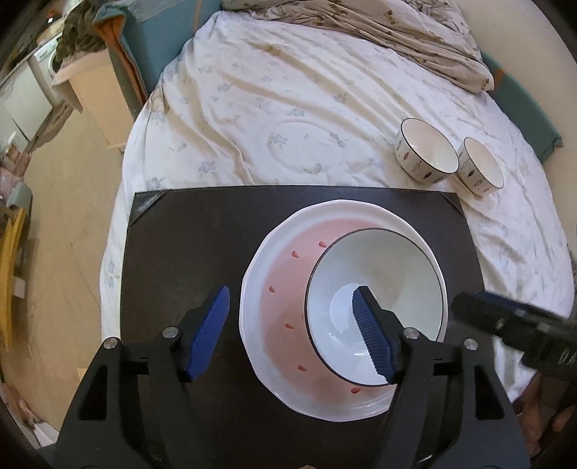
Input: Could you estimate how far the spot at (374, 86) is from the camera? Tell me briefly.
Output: Close to 38.7 centimetres.
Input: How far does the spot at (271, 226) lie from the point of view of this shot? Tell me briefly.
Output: 23.8 centimetres.
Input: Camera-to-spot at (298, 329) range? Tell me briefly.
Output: Around 18.0 centimetres.
